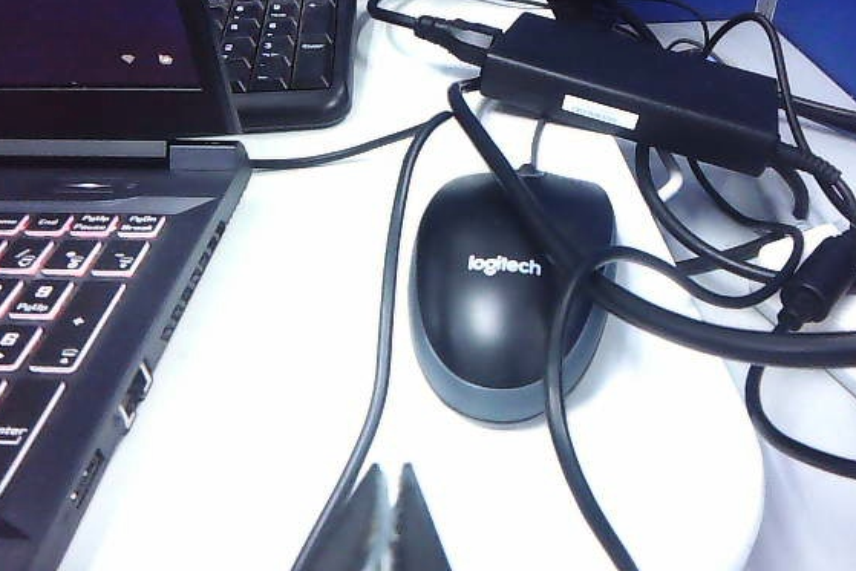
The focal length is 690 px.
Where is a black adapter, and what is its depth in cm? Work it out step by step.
Location: (573, 74)
Edge pixels: (487, 49), (777, 128)
Span in pixels = sqrt((777 - 487)^2 + (128 - 49)^2) = 301 px
Real span ≈ 12.6 cm
Depth = focal length * real span / span in pixels = 690 * 12.6 / 301 = 28.9 cm
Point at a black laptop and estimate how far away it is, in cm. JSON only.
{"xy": [94, 215], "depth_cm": 23.8}
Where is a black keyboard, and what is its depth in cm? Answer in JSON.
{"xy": [42, 279], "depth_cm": 21.3}
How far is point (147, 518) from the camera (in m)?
0.167
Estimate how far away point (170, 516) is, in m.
0.167
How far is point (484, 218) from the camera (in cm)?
20.2
